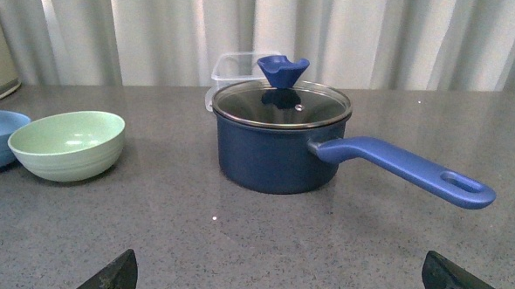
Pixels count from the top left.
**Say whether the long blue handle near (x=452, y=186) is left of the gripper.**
no

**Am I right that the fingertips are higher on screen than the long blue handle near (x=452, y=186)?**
no

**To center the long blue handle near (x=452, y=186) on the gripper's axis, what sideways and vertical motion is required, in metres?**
0.143 m to the right, 0.059 m down

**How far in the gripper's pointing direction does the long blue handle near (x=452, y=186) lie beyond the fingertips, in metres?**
around 0.141 m

